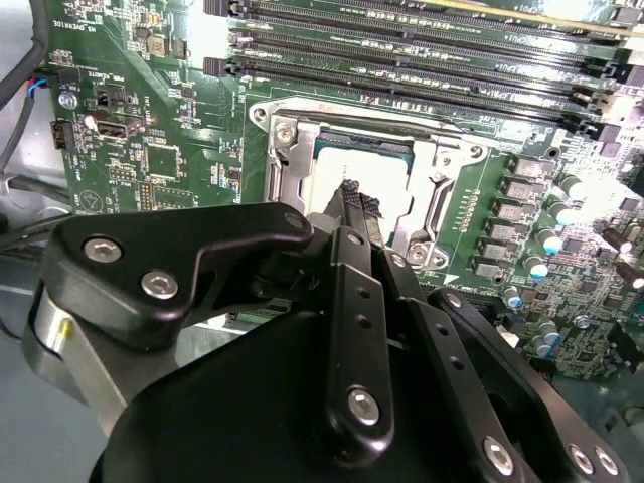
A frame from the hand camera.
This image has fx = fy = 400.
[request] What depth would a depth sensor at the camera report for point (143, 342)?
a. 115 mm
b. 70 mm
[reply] b. 70 mm
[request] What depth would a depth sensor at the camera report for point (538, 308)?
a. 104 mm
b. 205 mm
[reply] b. 205 mm
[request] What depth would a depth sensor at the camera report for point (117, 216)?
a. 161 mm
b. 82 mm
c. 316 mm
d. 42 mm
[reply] b. 82 mm
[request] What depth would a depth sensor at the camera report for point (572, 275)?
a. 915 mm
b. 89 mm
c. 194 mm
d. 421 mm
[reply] c. 194 mm
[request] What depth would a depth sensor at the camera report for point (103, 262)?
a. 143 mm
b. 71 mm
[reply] b. 71 mm
